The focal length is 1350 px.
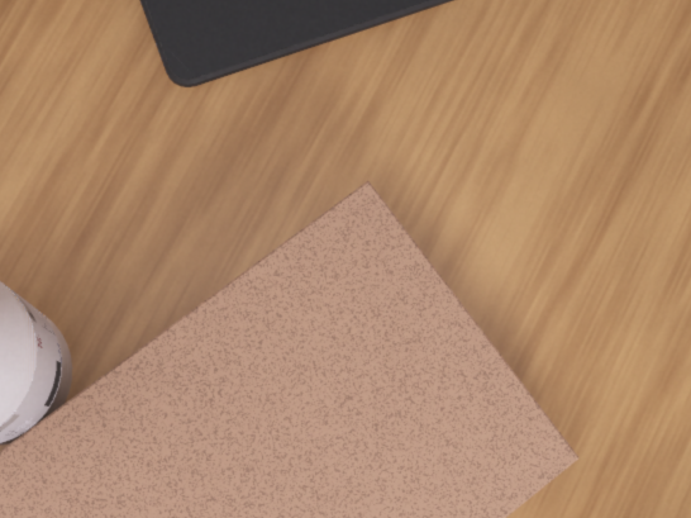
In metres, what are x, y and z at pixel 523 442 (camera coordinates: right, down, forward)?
(0.070, 0.073, 0.534)

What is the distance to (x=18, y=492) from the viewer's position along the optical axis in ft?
1.68

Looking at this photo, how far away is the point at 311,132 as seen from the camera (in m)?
0.59

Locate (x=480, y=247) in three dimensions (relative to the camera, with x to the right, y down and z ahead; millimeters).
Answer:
(59, -5, 592)

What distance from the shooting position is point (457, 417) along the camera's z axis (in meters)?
0.53

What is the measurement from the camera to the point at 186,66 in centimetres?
58.2

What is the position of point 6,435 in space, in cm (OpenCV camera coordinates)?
(-12.3, 6.4, 49.3)

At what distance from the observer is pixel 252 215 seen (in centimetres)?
58.4

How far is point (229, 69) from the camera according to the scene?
0.58 metres

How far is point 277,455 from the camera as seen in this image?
52.4cm

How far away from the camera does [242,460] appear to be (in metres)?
0.52

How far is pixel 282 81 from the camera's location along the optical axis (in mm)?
594
